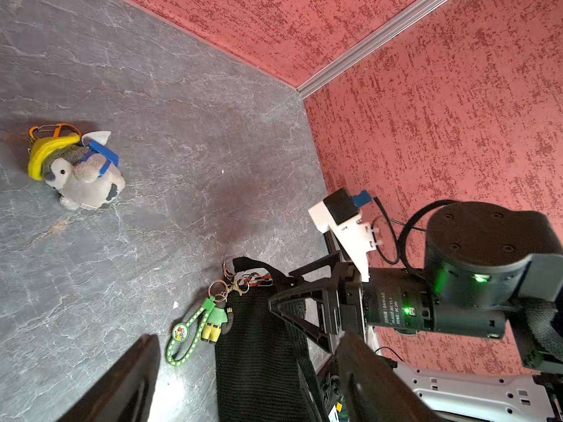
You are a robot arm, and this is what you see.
Q1. what's the side-to-side gap from the fingers to the bag at pixel (252, 347)
In centimetres, please.
A1. 0.7 centimetres right

Q2. Is the bag at pixel (252, 347) still farther away than 20 centimetres along the line the tool tip is pointing? Yes or no?
A2. no

Q3. Gripper frame: the bag at pixel (252, 347)'s up/down offset from the tool axis, in centimetres?
A3. 22.1 centimetres down

